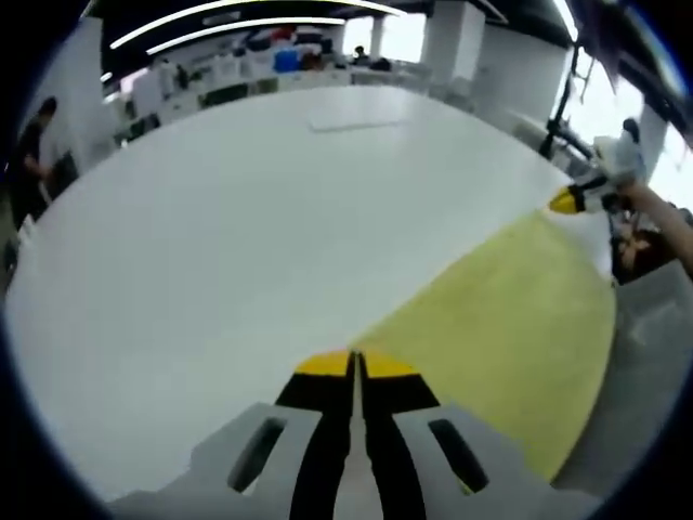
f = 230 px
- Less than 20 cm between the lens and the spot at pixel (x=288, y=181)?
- No.
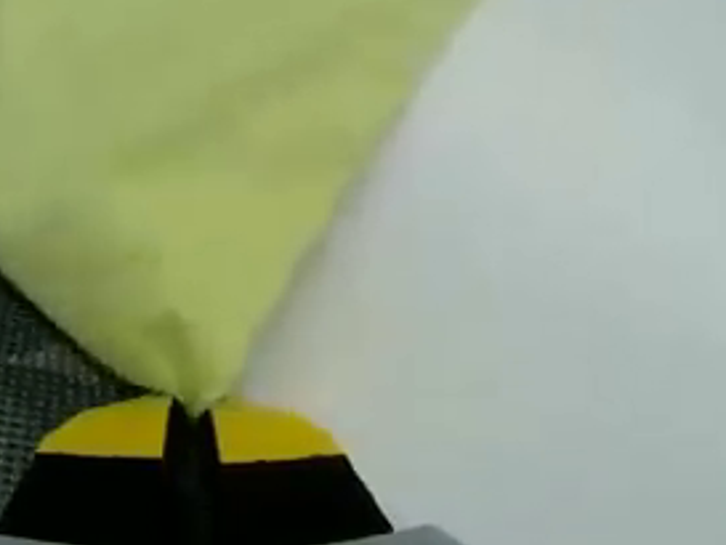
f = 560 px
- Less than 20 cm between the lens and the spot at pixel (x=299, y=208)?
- Yes.
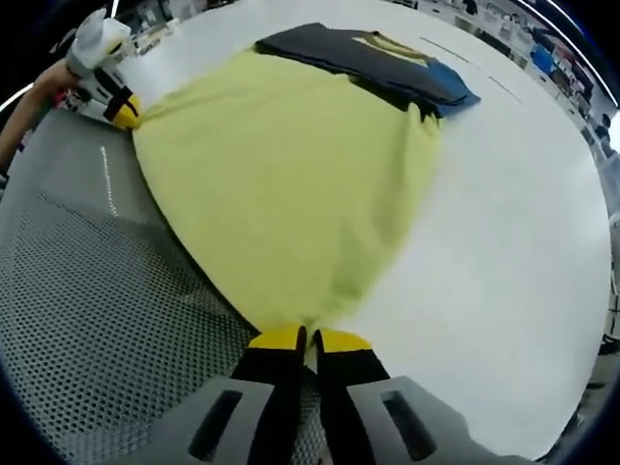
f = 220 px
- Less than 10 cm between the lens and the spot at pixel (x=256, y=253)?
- No.
